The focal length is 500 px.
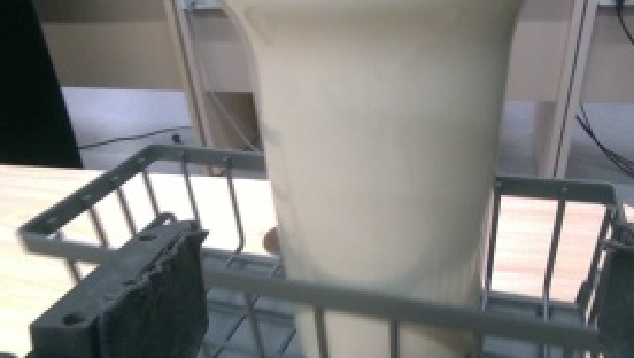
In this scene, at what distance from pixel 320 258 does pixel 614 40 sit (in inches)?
56.59

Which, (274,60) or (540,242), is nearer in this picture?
(274,60)

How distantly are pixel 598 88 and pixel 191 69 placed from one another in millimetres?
1241

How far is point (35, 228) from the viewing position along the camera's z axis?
0.674ft

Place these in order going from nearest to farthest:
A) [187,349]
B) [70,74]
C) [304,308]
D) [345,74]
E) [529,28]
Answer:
[187,349], [345,74], [304,308], [529,28], [70,74]

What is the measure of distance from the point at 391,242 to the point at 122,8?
1764 mm

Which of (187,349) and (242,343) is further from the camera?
(242,343)

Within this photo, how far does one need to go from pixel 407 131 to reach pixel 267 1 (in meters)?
0.047

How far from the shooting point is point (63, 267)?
37.1 cm

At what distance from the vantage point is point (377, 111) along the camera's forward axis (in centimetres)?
13.0

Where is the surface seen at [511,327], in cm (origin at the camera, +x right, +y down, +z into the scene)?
(5.6, 4.3, 13.8)

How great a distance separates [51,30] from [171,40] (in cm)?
47.3

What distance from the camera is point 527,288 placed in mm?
308

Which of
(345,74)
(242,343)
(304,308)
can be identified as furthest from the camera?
(242,343)

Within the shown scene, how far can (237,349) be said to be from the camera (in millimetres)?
240

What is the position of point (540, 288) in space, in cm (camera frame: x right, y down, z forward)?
(14.4, 7.0, 30.7)

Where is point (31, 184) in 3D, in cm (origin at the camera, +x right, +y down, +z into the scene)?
(-27.3, 0.6, 49.7)

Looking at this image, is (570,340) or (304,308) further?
(304,308)

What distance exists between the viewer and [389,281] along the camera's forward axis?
152 millimetres

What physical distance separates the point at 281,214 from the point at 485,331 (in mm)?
74

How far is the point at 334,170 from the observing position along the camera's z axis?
141 mm

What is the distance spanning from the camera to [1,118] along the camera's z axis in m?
1.403

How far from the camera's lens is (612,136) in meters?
1.687
